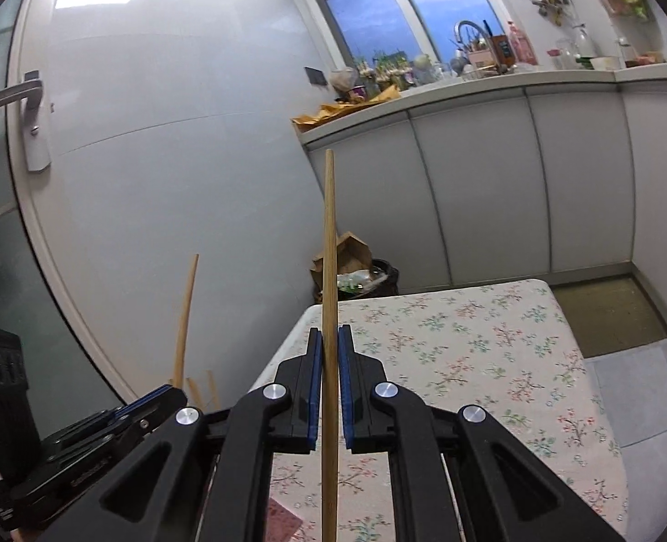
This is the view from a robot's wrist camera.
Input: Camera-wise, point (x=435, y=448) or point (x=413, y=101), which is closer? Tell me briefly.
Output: It looks like point (x=435, y=448) is nearer.
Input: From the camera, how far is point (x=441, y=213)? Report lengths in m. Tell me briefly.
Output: Roughly 0.898 m from the viewpoint.
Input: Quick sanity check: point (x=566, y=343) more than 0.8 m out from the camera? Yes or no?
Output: No
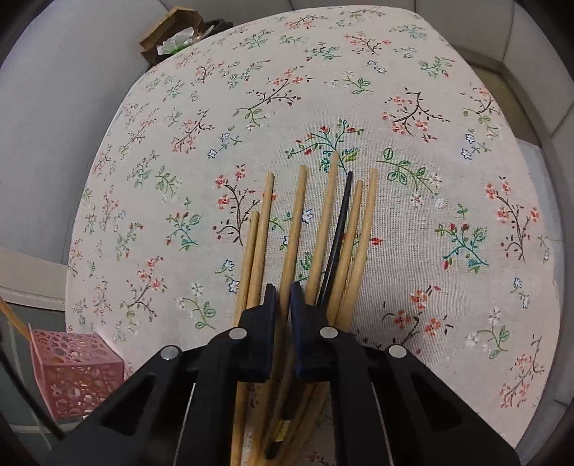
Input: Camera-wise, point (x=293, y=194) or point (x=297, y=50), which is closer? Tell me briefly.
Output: It looks like point (x=293, y=194) is nearer.
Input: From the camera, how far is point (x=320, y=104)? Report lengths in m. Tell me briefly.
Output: Roughly 0.152 m from the viewpoint.
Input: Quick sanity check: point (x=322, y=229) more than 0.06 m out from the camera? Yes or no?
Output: Yes
